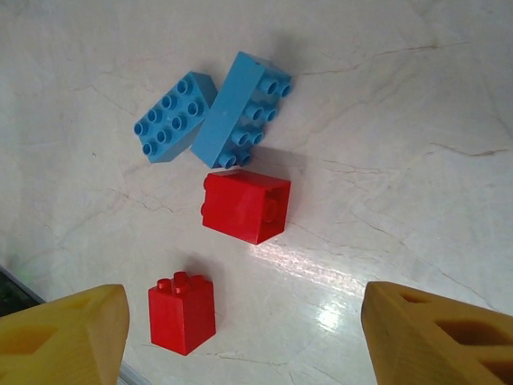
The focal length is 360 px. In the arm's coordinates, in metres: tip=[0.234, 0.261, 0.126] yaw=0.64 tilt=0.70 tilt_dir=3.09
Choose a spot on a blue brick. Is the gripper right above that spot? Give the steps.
Blue brick: at (255, 85)
Going straight down, the gripper lands at: (360, 226)
Gap right in the image ~ -0.044 m
Gap up in the image ~ 0.074 m
Image right, in the arm's axes = (cos(yaw), sin(yaw)) = (cos(0.64), sin(0.64)) = (0.802, 0.597)
Image up, in the arm's axes = (-sin(yaw), cos(yaw)) = (-0.597, 0.802)
Move = gap right * image right + gap up * image up = -0.044 * (0.802, 0.597) + 0.074 * (-0.597, 0.802) = (-0.079, 0.033) m
Target = tip + move = (0.234, 0.261) + (-0.079, 0.033) = (0.155, 0.294) m
Length of the move = sqrt((-0.079)**2 + 0.033**2) = 0.086 m
Lined up (within 0.02 m)? 0.086 >= 0.02, so no
